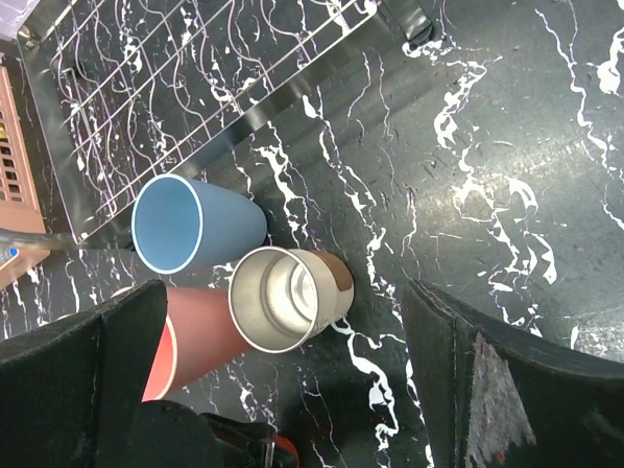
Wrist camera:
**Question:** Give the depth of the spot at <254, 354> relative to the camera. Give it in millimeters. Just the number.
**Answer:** 404

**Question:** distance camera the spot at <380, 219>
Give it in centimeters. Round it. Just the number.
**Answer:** 35

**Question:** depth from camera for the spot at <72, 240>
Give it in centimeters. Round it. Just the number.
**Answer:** 42

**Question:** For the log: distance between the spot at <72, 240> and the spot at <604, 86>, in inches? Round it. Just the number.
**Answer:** 19

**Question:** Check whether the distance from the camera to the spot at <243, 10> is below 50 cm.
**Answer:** yes

